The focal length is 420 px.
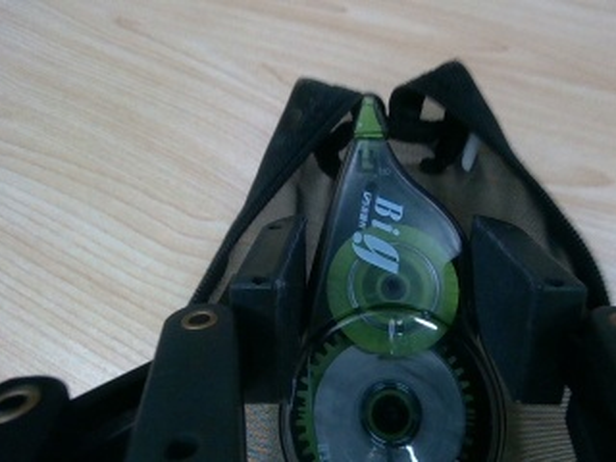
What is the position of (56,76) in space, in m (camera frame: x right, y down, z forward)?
(-0.155, -0.096, 0.273)

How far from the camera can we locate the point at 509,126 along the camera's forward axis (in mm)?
198

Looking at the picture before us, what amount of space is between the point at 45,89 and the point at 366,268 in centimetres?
27.2

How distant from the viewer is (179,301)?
19.3cm

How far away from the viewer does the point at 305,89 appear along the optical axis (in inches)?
5.50

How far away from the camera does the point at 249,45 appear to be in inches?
10.02

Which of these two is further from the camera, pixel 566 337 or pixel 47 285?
pixel 47 285

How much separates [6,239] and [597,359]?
0.258 meters

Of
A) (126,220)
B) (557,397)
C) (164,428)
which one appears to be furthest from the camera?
(126,220)

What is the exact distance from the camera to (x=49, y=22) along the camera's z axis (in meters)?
0.299

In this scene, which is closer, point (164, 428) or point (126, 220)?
point (164, 428)

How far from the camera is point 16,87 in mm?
276

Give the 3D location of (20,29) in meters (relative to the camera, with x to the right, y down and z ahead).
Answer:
(-0.194, -0.136, 0.301)

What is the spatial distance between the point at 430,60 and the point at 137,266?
185 mm

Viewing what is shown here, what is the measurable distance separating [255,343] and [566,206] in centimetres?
16.3

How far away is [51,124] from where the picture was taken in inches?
10.09

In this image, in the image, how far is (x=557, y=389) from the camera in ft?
0.224

